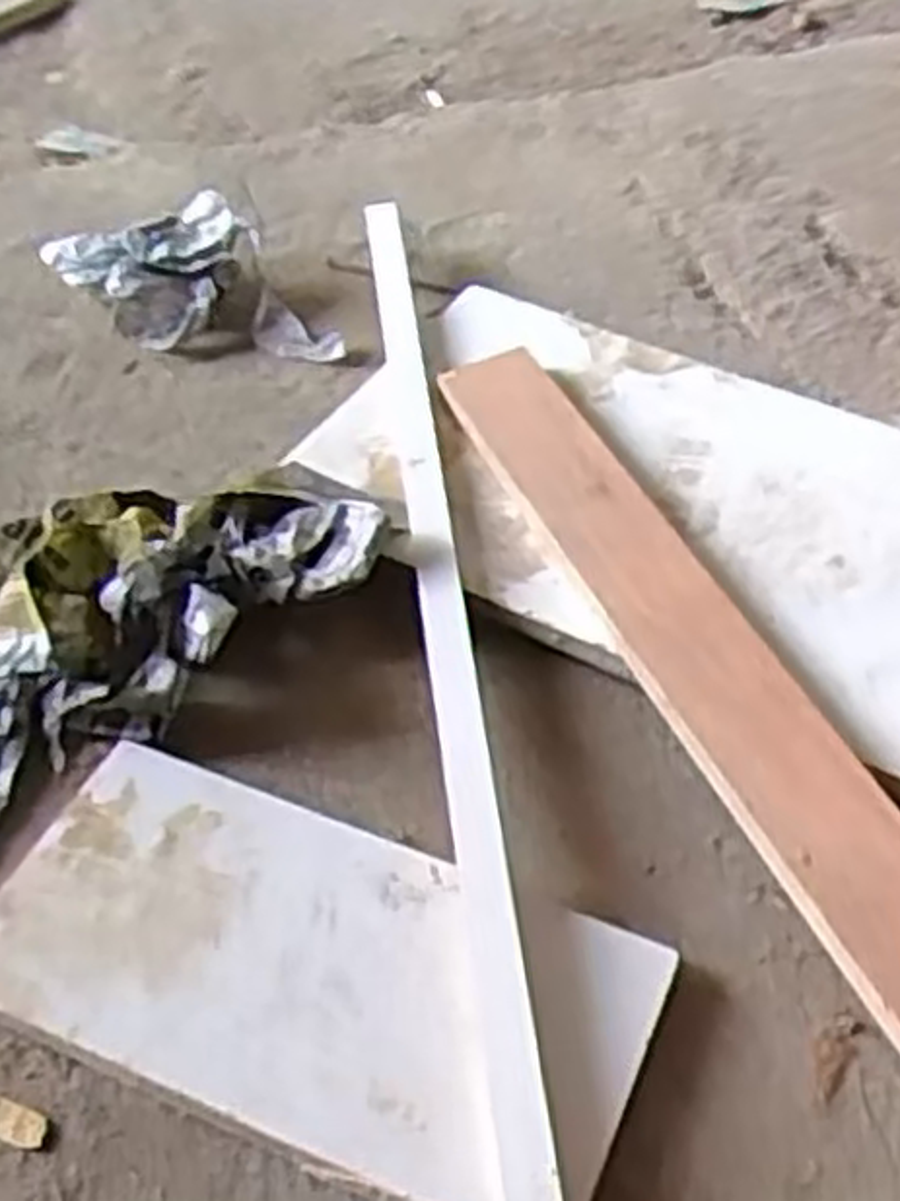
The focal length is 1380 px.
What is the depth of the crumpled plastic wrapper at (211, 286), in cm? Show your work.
Edge pixels: (39, 249), (347, 356)
Actual size ≈ 20.5 cm
Apparent size = √((347 − 39)² + (356 − 249)²) = 326 px
Depth = focal length × actual size / apparent size = 1380 × 20.5 / 326 = 86.8 cm
